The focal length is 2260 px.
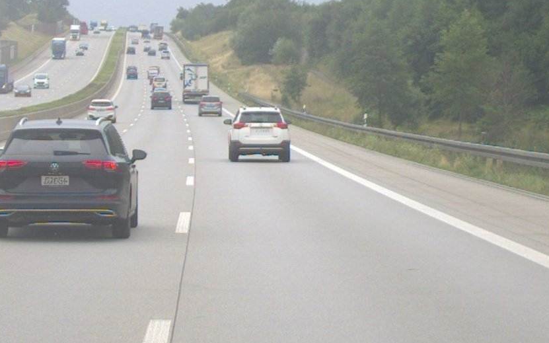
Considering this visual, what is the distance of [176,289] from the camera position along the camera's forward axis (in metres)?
19.5

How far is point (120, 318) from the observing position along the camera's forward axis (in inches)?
659

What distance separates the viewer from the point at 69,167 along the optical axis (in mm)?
24664

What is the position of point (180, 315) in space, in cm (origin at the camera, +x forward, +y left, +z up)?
(1711, 71, -108)

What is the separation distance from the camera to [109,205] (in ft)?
80.1

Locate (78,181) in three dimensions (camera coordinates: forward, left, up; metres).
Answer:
(24.59, 2.13, -0.11)

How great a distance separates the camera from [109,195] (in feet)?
81.2

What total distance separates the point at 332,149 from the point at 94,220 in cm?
5401

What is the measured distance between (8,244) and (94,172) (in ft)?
5.55

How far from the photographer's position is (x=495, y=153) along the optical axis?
58573 millimetres

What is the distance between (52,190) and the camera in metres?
24.6

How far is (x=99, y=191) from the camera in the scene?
81.1 feet

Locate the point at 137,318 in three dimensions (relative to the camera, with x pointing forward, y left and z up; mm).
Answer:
(16748, 1017, -1083)

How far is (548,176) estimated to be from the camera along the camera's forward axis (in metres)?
46.7
